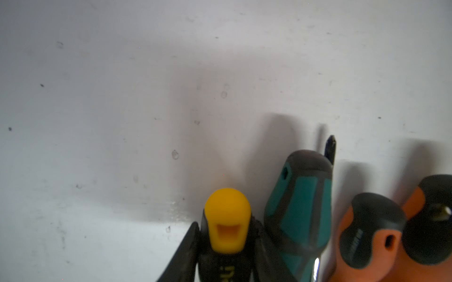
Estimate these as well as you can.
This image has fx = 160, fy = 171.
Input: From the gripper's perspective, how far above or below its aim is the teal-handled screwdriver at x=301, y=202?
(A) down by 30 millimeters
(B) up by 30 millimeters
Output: (B) up by 30 millimeters
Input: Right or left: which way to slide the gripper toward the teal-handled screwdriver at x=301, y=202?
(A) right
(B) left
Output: (A) right
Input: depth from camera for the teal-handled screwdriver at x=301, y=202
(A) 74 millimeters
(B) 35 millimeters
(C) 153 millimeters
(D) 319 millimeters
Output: (A) 74 millimeters
